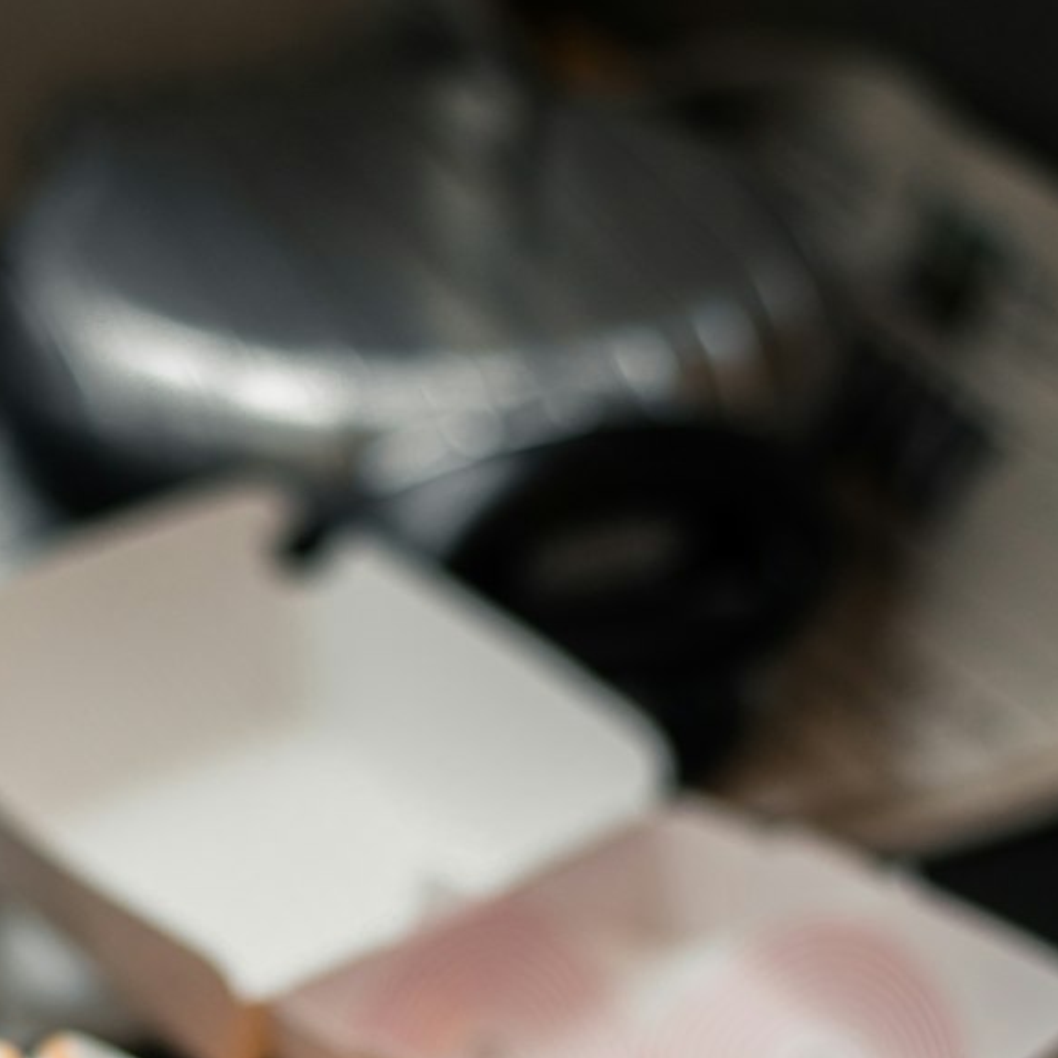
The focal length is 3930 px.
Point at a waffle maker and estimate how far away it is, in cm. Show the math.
Position in the image: (446, 351)
Endpoints: (32, 193), (818, 490)
Span in the image = sqrt((818 - 32)^2 + (490 - 193)^2) = 840 px
Physical span ≈ 19.1 cm
Depth = focal length * physical span / span in the image = 3930 * 19.1 / 840 = 89.4 cm
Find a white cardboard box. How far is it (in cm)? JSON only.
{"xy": [481, 926], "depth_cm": 75.5}
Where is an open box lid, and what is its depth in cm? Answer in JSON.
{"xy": [253, 754], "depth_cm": 85.3}
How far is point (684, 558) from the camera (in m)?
0.860
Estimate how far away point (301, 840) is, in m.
0.832
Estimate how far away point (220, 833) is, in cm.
83.2
